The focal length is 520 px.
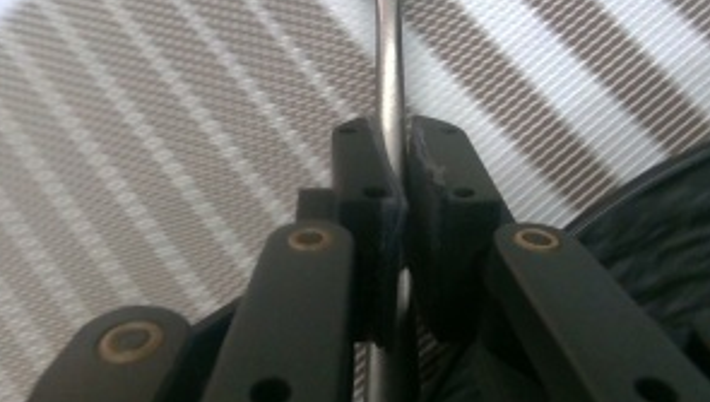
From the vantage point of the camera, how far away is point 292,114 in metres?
0.115

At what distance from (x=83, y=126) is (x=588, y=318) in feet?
0.360

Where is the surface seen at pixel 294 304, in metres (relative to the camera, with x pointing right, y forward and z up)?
(-0.008, 0.066, -0.013)

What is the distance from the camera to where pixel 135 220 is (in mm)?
115

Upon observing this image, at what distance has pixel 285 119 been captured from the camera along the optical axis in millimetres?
115

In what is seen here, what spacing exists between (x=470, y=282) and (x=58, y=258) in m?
0.090

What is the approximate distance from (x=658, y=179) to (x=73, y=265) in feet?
0.386

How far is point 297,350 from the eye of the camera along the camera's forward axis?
0.194 feet

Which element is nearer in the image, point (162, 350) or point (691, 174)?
point (162, 350)

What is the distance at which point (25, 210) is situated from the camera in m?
0.117

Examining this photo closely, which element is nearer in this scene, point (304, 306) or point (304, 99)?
point (304, 306)

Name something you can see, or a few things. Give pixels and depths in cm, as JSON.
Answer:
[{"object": "fork", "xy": [393, 68], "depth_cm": 10.3}]

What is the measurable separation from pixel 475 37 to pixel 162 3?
71 mm

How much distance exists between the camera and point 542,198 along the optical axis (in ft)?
0.355

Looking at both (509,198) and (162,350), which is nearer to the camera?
(162,350)

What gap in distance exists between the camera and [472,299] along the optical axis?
0.085 meters

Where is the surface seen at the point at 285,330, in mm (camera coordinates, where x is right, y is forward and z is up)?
(-8, 62, -15)

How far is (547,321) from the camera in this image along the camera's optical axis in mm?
63
